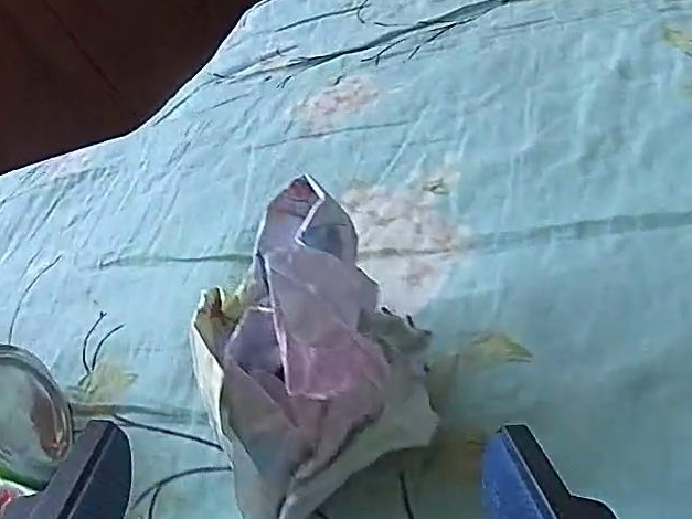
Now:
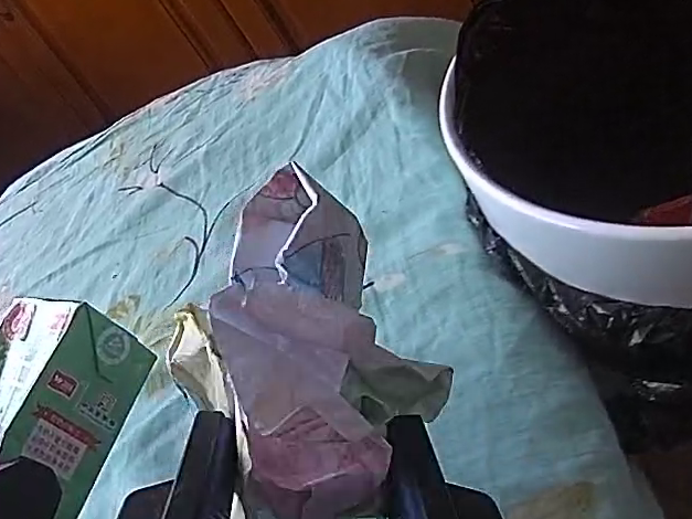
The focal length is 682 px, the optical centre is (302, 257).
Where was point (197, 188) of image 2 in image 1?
out of view
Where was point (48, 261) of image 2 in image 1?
[549, 177]
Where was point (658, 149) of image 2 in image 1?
out of view
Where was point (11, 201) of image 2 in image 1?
out of view
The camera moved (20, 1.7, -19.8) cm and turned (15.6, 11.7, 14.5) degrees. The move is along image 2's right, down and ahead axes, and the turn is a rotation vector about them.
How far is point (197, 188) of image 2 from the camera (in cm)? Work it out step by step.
Same point in image 1: out of view, so can't triangulate
Depth by eye ≈ 37.4 cm
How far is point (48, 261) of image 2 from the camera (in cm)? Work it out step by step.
Same point in image 1: (549, 177)
Lens distortion: too large to triangulate
Depth by eye ≈ 42.1 cm
